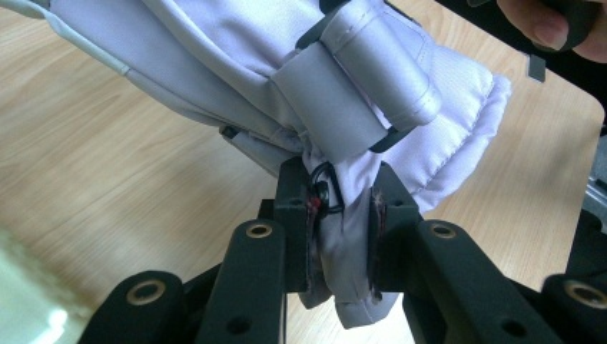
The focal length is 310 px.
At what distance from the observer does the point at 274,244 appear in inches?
2.68

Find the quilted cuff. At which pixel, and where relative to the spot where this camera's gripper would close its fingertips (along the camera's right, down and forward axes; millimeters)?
(458, 122), offset (45, -25, -5)

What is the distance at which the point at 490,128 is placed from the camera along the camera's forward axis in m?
0.111

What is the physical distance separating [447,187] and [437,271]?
0.166 ft

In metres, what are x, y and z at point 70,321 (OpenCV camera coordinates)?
(-0.148, 0.095, 0.196)

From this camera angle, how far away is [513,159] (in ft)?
1.055

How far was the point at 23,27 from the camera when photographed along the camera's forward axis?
0.296 meters

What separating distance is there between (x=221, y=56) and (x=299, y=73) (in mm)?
27

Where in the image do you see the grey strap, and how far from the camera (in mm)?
[337, 108], 81 mm

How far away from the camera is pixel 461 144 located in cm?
10.8

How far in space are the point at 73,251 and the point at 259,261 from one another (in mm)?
219

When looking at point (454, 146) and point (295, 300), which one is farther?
point (295, 300)

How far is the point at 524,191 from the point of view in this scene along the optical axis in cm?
30.6

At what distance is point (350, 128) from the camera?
0.081 m

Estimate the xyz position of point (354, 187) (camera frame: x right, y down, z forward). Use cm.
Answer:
(1.4, 0.4, 8.9)

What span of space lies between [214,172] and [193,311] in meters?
0.204

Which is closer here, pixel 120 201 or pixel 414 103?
pixel 414 103

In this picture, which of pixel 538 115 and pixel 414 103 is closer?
pixel 414 103

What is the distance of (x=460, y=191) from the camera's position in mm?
293
